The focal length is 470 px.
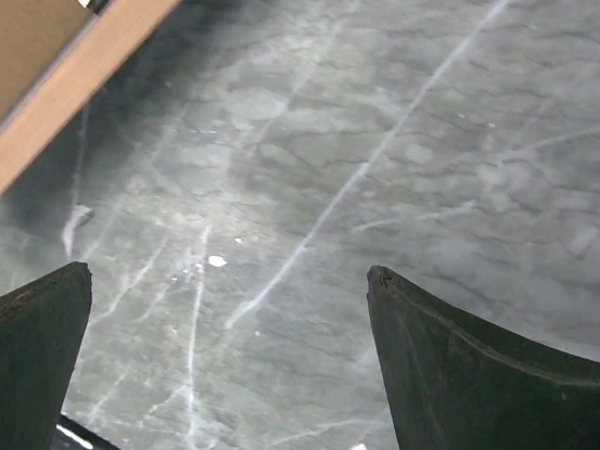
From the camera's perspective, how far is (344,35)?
176 mm

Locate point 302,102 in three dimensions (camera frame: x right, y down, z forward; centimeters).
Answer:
(0.0, -4.9, 18.7)

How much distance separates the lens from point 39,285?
0.112 metres

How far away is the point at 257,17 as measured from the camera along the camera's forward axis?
0.603 feet

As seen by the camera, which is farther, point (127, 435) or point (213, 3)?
point (127, 435)

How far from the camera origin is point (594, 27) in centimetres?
15.6

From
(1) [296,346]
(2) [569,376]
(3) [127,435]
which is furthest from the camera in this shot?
(3) [127,435]

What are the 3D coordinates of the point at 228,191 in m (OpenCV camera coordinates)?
(-0.032, -0.015, 0.204)

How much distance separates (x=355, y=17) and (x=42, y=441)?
0.548 feet

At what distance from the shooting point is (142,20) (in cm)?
14.7

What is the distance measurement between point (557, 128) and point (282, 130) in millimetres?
96

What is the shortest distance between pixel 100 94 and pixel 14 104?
1.64 inches

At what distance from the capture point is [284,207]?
19.9cm

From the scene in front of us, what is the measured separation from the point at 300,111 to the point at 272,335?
10.0 cm

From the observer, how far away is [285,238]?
0.662 ft

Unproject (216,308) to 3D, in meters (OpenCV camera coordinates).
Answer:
(-0.040, 0.039, 0.220)

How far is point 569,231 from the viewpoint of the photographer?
17.2cm

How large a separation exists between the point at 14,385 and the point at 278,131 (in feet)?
0.434

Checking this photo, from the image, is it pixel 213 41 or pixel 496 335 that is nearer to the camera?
pixel 496 335

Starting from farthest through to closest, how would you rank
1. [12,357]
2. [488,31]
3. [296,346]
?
[296,346], [488,31], [12,357]

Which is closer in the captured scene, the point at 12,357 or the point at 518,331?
the point at 12,357

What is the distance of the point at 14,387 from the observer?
94 mm

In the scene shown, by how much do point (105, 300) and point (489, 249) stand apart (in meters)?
0.184
